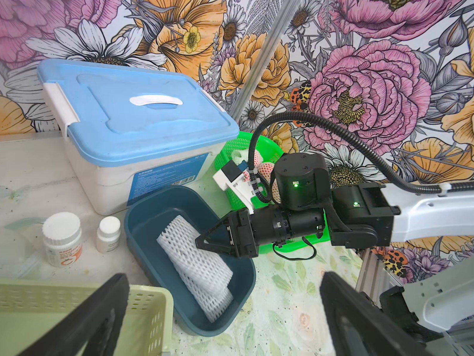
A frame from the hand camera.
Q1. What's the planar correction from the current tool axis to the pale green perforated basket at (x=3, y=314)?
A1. left 28.2cm, down 17.6cm

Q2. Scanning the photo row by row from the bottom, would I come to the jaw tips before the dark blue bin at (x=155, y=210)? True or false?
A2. true

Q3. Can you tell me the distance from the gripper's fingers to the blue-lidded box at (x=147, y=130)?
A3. about 29.3cm

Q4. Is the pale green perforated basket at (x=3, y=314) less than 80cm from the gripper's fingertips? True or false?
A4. true

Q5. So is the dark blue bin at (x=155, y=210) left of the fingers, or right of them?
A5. left

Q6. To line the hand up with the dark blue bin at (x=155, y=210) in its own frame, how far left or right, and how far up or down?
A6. left 15.1cm, down 16.9cm

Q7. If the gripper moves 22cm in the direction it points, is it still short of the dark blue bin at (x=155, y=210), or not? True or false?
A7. true

